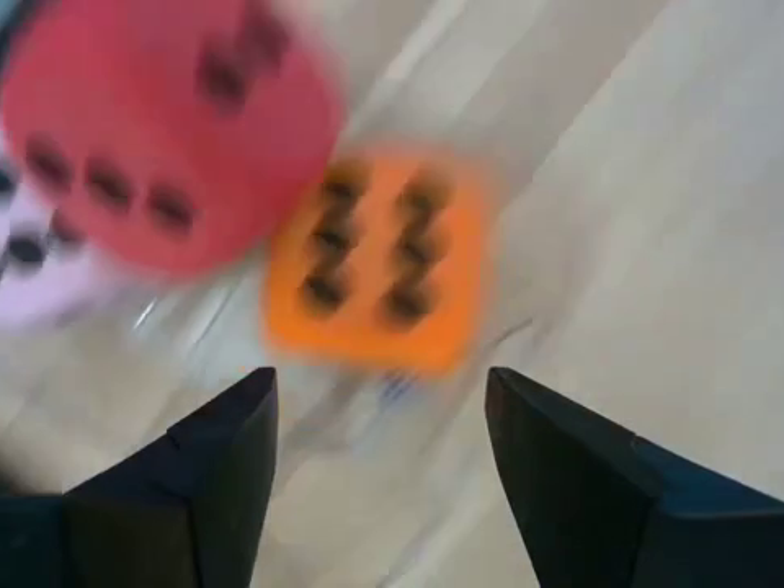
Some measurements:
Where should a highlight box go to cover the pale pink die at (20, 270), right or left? left
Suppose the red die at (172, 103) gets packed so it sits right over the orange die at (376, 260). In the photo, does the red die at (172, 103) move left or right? right
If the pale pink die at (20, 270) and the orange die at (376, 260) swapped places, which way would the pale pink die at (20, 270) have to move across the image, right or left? right
